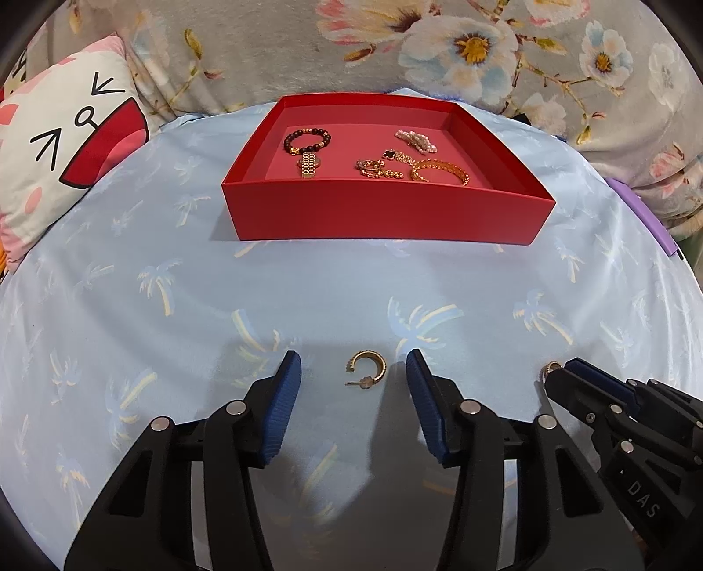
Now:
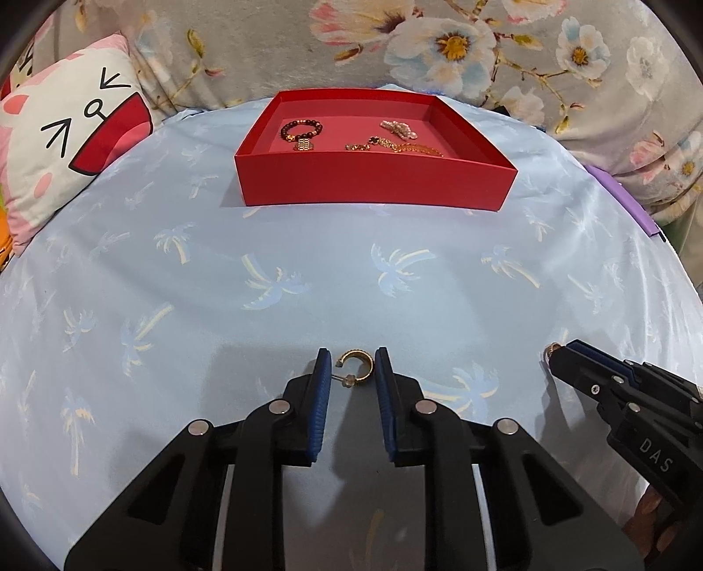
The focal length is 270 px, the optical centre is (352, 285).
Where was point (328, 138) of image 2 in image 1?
[337, 151]
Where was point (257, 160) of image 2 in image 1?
[249, 189]
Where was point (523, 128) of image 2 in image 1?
[546, 139]
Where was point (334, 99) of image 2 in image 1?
[343, 105]
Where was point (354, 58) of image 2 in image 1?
[365, 59]
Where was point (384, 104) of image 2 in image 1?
[399, 111]
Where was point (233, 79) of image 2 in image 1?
[235, 82]
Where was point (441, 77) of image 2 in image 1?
[459, 81]
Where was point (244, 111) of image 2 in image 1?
[245, 117]
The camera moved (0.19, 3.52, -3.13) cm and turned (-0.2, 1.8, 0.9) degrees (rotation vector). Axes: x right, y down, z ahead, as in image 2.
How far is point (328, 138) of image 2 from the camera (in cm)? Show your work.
Same point in image 1: (337, 151)
Lens distortion: too large to triangulate
Estimated depth ~ 30.3 cm
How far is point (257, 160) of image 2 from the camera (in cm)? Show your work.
Same point in image 1: (249, 189)
Lens distortion: too large to triangulate
Estimated depth ~ 17.8 cm
